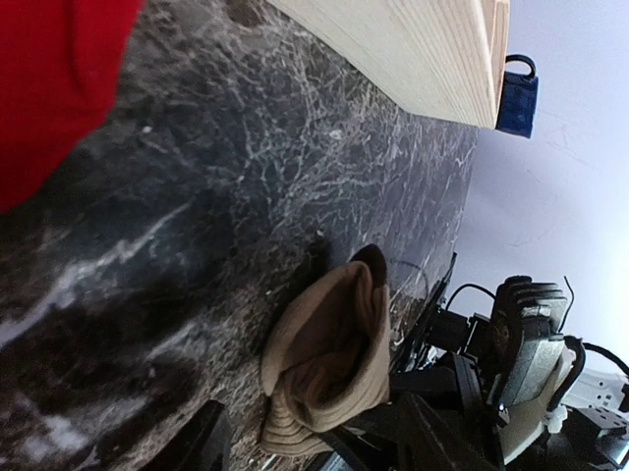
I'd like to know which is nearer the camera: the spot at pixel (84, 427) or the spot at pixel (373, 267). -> Comparing the spot at pixel (84, 427) with the spot at pixel (373, 267), the nearer to the camera is the spot at pixel (84, 427).
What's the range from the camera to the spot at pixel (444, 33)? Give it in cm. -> The spot at pixel (444, 33) sits 7.1cm from the camera.
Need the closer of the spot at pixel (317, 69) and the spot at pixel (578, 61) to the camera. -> Looking at the spot at pixel (317, 69) and the spot at pixel (578, 61), what sits nearer the lens is the spot at pixel (317, 69).
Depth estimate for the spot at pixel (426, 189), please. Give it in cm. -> The range from the camera to the spot at pixel (426, 189) is 27.4cm.
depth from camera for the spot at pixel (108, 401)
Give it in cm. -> The spot at pixel (108, 401) has a depth from the camera of 7.1cm.
